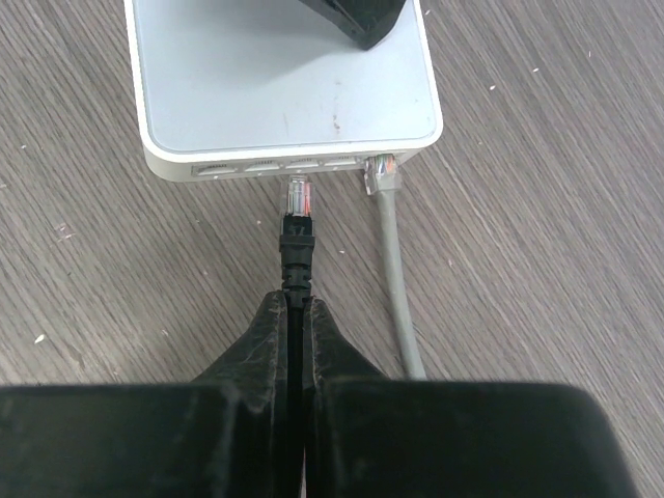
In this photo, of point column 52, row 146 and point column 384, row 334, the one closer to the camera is point column 52, row 146.
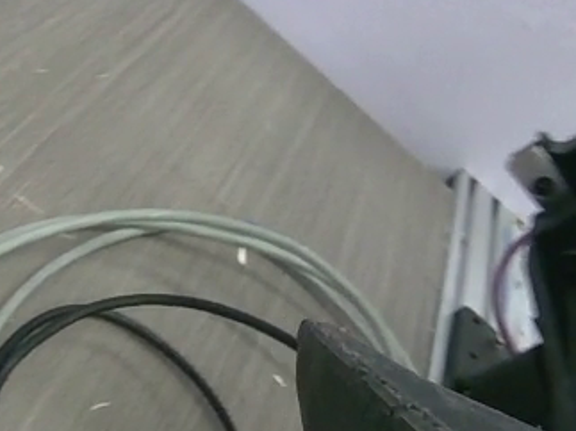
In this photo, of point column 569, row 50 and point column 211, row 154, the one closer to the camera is point column 211, row 154.
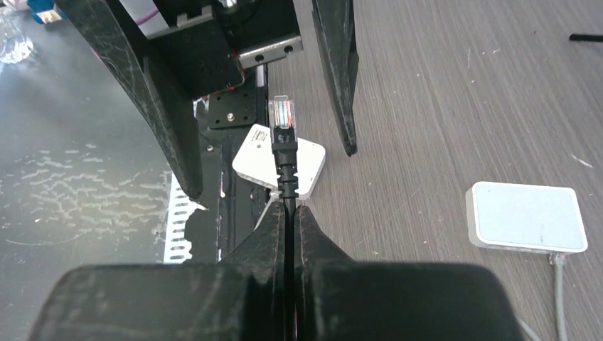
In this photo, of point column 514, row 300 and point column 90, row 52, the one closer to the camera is point column 514, row 300.
